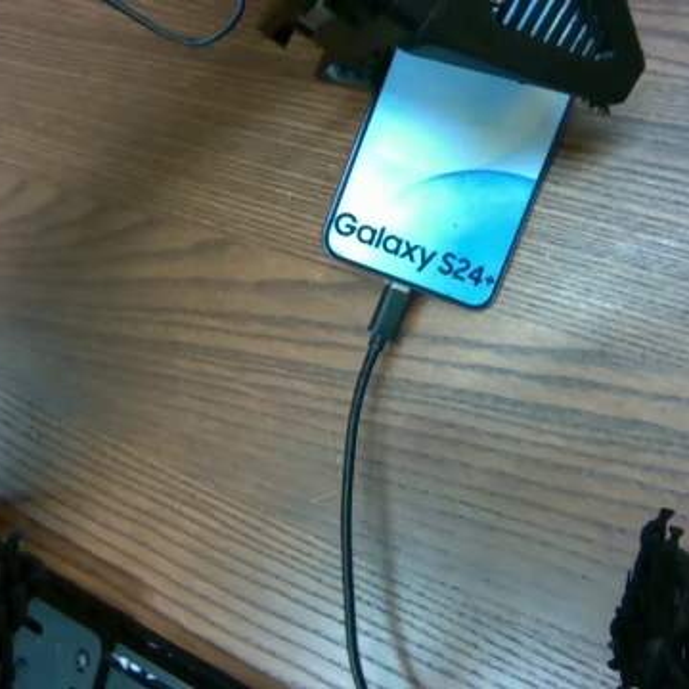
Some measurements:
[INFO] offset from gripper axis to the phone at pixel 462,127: Right: 5.2cm / up: 4.6cm.
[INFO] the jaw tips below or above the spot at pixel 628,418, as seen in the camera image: Below.
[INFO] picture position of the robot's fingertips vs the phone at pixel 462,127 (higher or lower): Lower.
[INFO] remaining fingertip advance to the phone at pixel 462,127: 19.5cm.
